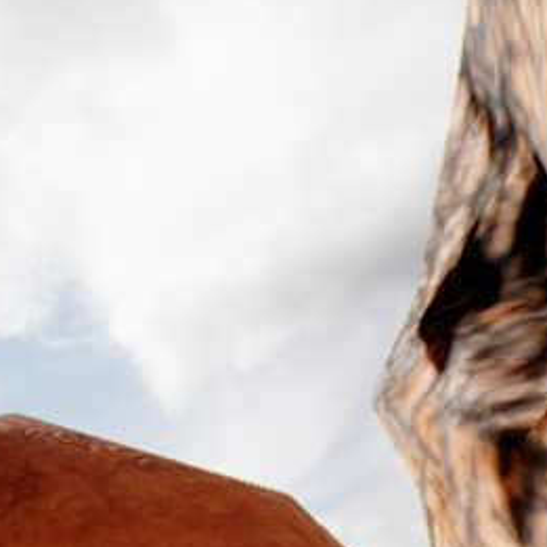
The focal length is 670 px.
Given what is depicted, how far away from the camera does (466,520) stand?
9844 mm

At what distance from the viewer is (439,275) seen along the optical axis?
561 inches

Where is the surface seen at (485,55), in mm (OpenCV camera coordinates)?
(3624, -3823, 13900)

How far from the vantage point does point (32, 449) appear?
8.04ft

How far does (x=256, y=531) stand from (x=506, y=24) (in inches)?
476

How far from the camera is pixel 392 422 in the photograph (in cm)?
1227

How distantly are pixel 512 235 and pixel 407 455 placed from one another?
410 centimetres

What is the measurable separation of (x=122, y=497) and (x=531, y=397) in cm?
773

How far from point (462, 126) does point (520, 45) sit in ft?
10.7

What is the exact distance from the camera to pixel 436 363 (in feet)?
37.7

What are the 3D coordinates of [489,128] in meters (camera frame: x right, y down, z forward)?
(3.87, -2.59, 14.29)

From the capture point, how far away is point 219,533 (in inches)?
82.2

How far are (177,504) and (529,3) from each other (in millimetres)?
10756

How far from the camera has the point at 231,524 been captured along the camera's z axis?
216 centimetres

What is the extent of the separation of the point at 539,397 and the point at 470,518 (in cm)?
210

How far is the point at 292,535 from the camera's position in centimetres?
220

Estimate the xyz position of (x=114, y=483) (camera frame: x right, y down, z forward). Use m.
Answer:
(-0.58, 0.77, 2.29)

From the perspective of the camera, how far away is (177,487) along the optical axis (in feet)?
7.79
